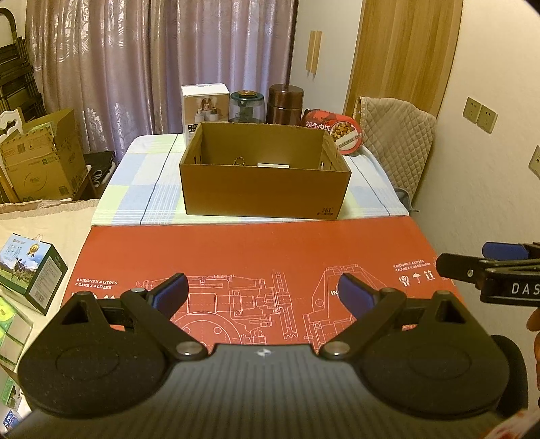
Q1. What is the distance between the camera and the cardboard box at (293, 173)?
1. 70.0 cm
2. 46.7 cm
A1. 2

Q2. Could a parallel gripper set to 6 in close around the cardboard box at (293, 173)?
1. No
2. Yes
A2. 1

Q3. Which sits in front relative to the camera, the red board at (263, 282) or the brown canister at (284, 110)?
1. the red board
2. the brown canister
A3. 1

